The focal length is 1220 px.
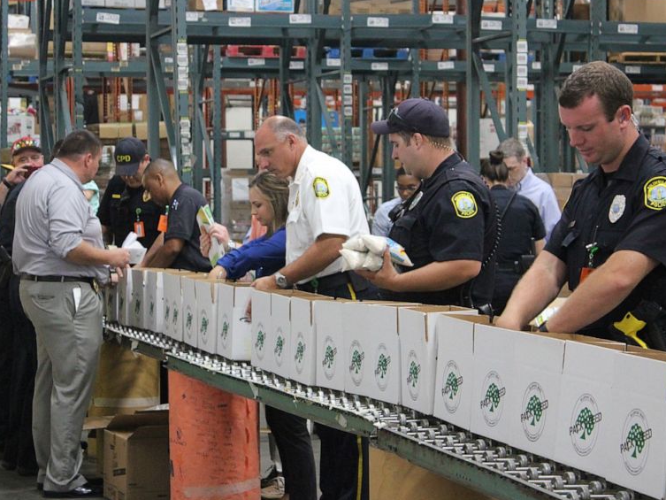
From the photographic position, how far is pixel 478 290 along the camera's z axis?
4.87 metres

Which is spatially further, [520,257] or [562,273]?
[520,257]

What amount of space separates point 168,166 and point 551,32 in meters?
8.09

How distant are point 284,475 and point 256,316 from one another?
1.52 m

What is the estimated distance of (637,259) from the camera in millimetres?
3328

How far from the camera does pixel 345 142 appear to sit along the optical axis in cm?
1392

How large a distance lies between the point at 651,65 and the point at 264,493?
39.8 ft

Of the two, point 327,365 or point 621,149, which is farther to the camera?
point 327,365

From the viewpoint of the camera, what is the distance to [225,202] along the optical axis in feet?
51.5

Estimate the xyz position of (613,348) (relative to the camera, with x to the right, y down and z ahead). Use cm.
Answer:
(69, 24, 301)

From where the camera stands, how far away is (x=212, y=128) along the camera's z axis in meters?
18.3

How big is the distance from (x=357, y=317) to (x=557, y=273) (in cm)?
69

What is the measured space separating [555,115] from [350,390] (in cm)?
1144

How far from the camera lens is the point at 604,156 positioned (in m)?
3.54

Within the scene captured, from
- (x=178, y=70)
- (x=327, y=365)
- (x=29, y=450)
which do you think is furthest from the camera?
(x=178, y=70)

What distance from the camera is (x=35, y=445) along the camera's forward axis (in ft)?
23.0

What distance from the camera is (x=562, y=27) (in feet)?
45.3

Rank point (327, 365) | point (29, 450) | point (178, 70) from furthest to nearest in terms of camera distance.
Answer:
point (178, 70)
point (29, 450)
point (327, 365)

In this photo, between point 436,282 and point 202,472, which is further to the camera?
point 202,472

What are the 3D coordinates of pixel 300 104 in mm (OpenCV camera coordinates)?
(-678, -3009, 25351)

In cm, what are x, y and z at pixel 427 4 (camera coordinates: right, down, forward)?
(129, -335, 1664)

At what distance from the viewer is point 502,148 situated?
28.8ft

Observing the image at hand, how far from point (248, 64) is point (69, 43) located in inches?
98.9
